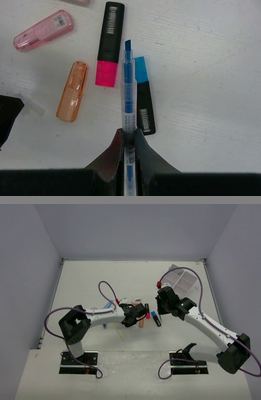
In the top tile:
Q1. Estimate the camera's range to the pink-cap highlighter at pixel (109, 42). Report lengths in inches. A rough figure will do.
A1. 10 in

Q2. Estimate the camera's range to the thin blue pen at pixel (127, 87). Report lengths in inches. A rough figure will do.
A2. 5 in

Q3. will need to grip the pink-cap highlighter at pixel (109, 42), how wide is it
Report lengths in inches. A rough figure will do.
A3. 1 in

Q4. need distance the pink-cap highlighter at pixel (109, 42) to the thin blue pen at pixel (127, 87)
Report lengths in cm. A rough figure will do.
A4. 15 cm

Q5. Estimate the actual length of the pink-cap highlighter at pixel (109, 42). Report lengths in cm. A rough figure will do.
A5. 10 cm

